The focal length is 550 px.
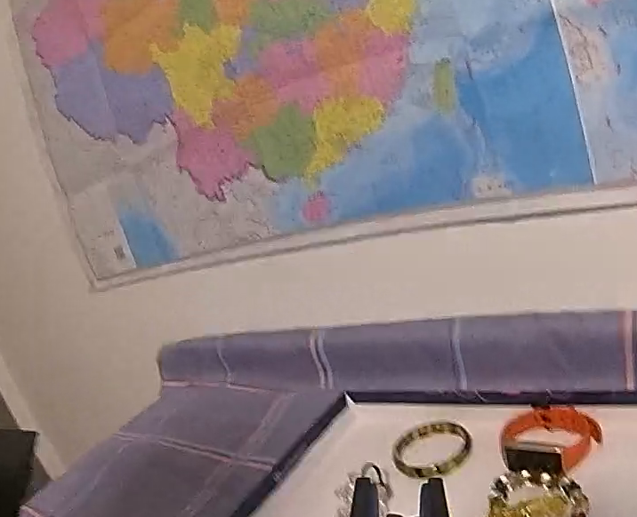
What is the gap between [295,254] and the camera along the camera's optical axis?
61.4cm

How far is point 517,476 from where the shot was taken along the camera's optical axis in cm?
32.6

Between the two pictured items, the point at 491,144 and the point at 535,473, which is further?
the point at 491,144

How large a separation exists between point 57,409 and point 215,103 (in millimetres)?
1066

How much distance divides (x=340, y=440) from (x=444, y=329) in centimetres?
14.9

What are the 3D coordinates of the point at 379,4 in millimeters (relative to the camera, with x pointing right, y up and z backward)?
(46, 228, -448)

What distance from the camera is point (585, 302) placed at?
44.0 centimetres

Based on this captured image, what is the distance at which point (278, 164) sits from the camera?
578 millimetres

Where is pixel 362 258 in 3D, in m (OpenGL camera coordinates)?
(0.045, 0.000, -0.565)

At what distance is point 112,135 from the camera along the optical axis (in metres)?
0.727

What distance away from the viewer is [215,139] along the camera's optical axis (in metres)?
0.617

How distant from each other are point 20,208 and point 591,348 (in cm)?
103.1

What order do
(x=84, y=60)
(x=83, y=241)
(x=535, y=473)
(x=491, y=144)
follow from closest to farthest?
(x=535, y=473) → (x=491, y=144) → (x=84, y=60) → (x=83, y=241)

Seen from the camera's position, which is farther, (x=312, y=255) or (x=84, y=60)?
(x=84, y=60)

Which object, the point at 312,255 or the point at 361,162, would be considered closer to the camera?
the point at 361,162

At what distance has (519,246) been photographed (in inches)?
18.16

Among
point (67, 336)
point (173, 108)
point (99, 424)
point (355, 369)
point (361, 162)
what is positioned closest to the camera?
point (361, 162)

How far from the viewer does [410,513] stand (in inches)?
13.40

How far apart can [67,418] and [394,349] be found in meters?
1.093

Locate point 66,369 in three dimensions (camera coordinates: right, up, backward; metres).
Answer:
(-0.587, -0.228, -1.147)

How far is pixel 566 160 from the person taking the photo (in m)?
0.409

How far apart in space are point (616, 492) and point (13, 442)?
1.163 feet

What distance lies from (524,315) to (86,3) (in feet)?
2.277
